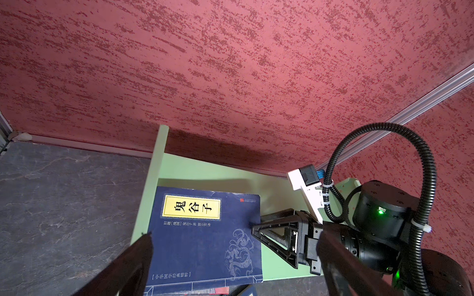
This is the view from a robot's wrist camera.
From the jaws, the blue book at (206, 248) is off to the left as seen in the photo.
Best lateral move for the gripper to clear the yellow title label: right.
